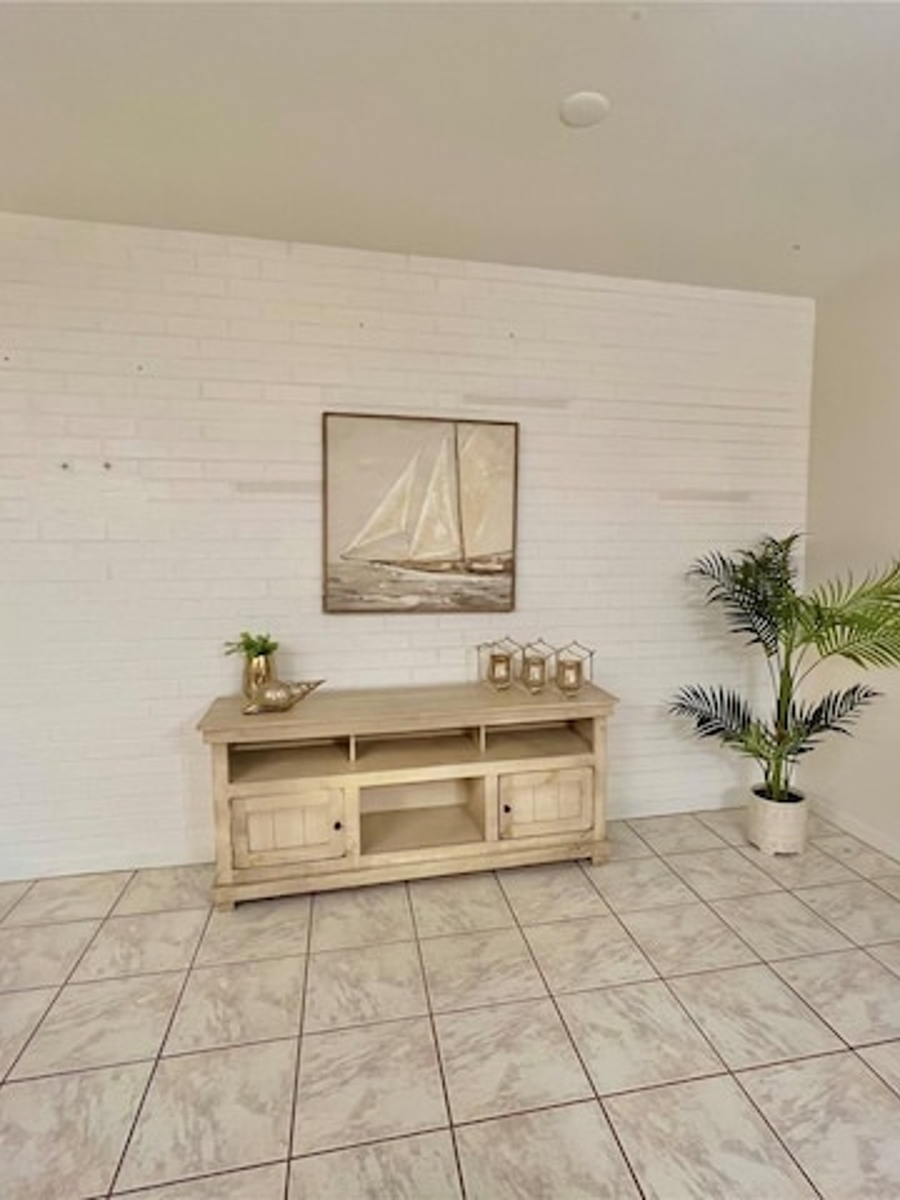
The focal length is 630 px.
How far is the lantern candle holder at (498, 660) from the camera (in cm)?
293.8
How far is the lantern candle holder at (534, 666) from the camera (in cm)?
288.1
